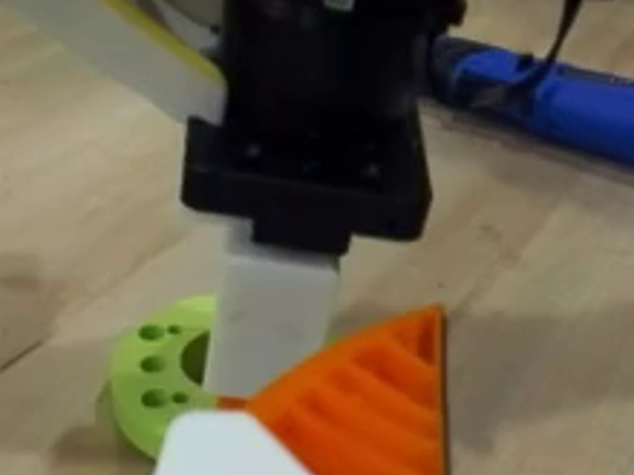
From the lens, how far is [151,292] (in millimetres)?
458

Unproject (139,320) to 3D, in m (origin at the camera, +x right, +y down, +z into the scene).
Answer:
(-0.071, 0.035, 0.441)

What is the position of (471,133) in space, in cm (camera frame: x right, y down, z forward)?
(8.8, -5.9, 59.4)

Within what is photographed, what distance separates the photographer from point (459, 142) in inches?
22.97

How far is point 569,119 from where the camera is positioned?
22.17 inches

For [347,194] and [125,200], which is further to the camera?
[125,200]

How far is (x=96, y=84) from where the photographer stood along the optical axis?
0.620 m

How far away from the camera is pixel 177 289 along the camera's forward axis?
1.510ft

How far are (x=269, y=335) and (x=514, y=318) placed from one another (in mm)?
180

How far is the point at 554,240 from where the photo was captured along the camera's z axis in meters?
0.506

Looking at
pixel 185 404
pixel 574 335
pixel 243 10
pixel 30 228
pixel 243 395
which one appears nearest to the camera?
pixel 243 10

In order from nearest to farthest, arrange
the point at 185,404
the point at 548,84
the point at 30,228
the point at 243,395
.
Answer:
the point at 243,395 < the point at 185,404 < the point at 30,228 < the point at 548,84

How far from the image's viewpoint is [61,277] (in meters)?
0.464

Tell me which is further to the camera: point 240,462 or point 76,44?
point 76,44

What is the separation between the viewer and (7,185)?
1.725 feet

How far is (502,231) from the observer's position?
50.9cm

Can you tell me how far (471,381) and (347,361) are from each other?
10.95 inches

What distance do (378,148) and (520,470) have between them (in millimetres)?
148

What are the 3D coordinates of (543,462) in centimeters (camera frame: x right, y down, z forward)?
(8.4, 8.4, 38.0)

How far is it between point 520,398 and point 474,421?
0.080ft

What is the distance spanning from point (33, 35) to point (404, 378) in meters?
0.577

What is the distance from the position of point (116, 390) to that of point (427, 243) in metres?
0.180
